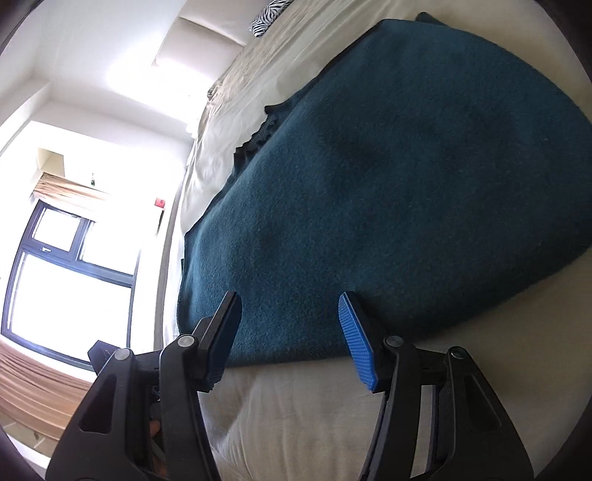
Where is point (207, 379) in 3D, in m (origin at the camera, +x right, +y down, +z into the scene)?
(-0.028, 0.047, 0.063)

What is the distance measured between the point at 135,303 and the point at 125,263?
1.665 feet

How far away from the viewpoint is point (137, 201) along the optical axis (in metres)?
2.010

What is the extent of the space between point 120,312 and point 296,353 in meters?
2.578

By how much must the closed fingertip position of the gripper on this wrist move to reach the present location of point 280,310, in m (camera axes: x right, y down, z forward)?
(-0.009, 0.018, 0.039)

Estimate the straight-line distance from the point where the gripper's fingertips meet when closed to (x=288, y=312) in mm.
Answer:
36

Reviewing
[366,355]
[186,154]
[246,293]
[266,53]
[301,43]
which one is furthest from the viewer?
[186,154]

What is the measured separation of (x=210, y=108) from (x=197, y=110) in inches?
28.99

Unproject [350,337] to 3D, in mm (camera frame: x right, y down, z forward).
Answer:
(26, 44, 91)

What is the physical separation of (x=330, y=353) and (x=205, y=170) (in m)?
0.557

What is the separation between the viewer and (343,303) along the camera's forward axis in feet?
0.355

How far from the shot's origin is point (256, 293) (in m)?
0.194

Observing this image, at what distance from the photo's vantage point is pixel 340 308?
0.112 meters

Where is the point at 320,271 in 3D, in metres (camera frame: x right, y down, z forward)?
(0.019, 0.021, 0.147)

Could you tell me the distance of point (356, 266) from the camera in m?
0.126

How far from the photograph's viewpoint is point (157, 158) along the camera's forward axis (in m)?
1.690

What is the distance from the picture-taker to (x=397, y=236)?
10.9 centimetres

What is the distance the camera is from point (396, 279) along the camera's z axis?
0.341ft

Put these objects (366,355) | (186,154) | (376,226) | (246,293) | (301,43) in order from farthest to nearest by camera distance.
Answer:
(186,154) > (301,43) > (246,293) > (376,226) > (366,355)

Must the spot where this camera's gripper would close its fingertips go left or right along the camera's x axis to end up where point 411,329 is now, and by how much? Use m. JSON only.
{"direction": "right", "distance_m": 0.057}

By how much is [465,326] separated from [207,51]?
1.949 meters

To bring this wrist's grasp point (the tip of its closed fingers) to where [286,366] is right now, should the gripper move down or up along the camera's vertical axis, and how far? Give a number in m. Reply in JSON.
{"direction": "down", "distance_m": 0.067}

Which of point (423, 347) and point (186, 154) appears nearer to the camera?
point (423, 347)

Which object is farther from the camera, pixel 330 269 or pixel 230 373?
pixel 230 373

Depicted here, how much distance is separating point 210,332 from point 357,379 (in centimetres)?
9.2

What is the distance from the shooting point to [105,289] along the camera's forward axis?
5.950 ft

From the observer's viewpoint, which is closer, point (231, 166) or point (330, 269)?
point (330, 269)
